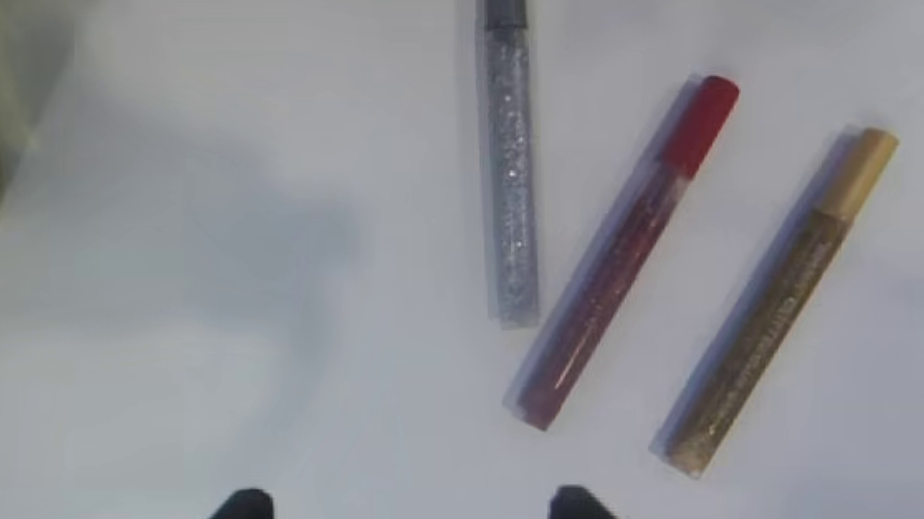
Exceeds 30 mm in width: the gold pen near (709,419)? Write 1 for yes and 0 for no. 0
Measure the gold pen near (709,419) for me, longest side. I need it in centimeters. Approximately 12.9 cm.
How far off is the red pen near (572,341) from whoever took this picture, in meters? Its depth is about 0.276 m.
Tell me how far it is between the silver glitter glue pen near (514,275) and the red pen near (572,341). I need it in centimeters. Looks like 3.0 cm.
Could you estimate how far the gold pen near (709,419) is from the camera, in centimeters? Around 27.7 cm.
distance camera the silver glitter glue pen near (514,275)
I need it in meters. Roughly 0.280 m.
